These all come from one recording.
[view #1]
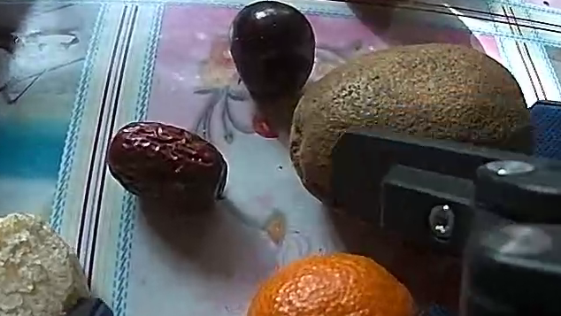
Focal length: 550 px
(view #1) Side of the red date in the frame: left.
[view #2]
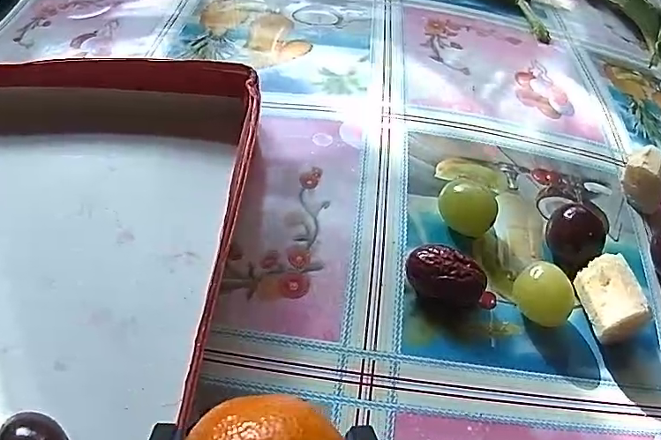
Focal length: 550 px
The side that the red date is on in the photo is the right.
